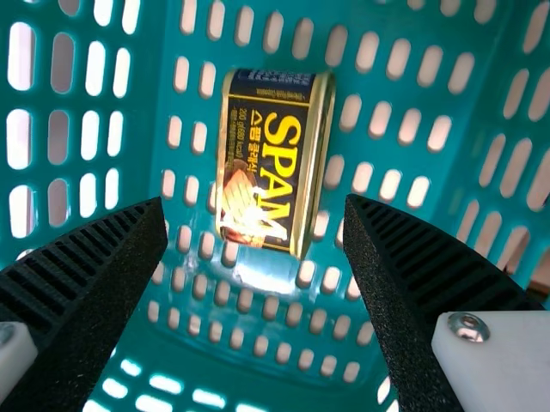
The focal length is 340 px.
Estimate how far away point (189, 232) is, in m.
0.250
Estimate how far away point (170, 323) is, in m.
0.278
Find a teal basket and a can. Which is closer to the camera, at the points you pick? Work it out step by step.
Teal basket: pixel (112, 93), depth ≈ 19.0 cm
Can: pixel (276, 116), depth ≈ 16.1 cm
Compare the depths: 16.1 < 19.0
Closer to the camera: can
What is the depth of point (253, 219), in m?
0.180
